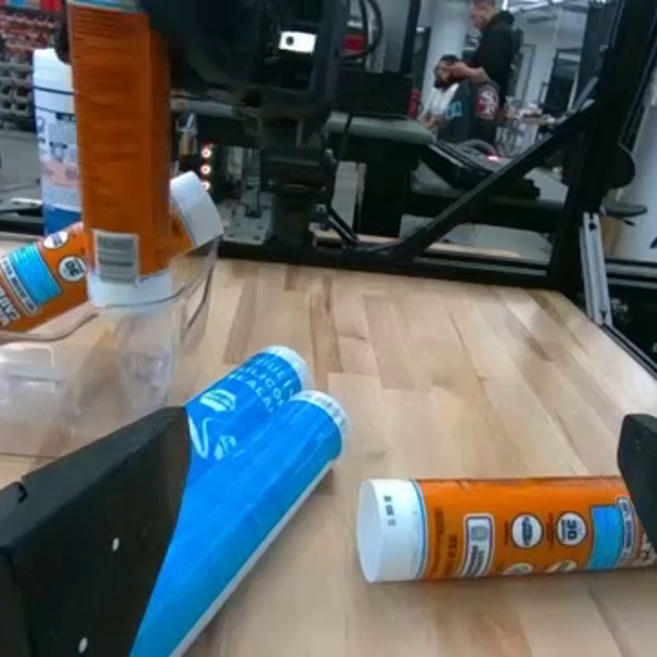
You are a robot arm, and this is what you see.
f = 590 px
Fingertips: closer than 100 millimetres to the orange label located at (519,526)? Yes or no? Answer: No.
